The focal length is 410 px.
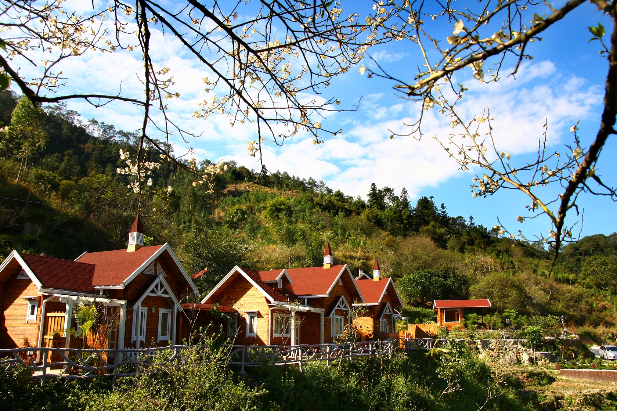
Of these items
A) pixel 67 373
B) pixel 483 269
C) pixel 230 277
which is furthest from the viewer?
pixel 483 269

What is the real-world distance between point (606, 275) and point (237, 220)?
146 ft

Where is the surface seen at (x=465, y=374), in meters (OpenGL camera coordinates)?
(8.60, -9.25, -22.56)

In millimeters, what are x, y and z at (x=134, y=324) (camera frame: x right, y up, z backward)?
(-6568, -4485, -15562)

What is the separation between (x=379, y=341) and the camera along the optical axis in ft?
66.9

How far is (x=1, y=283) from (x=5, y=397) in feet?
25.5

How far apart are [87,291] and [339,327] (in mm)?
14584

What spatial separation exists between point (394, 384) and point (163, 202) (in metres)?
14.7

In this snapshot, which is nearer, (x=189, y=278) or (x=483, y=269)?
(x=189, y=278)

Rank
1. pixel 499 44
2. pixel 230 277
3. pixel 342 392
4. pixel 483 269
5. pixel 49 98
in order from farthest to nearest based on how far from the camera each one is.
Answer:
pixel 483 269 > pixel 230 277 > pixel 342 392 > pixel 49 98 > pixel 499 44

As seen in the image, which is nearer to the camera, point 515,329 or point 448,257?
point 515,329

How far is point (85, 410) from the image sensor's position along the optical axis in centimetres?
941

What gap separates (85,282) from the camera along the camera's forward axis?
15758 millimetres

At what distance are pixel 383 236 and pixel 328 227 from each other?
24.6ft

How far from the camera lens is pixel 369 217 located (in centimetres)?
5838

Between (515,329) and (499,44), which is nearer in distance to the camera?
(499,44)

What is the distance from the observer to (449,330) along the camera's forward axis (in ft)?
114

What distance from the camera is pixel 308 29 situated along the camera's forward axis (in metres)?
4.88

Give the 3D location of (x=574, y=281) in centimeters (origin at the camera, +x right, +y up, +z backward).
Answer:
(3073, -878, -4769)

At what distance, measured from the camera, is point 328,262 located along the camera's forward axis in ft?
91.4

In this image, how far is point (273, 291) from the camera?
21.2 m

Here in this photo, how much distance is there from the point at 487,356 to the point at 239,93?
89.3 feet

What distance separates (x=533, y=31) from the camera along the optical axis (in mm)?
2484
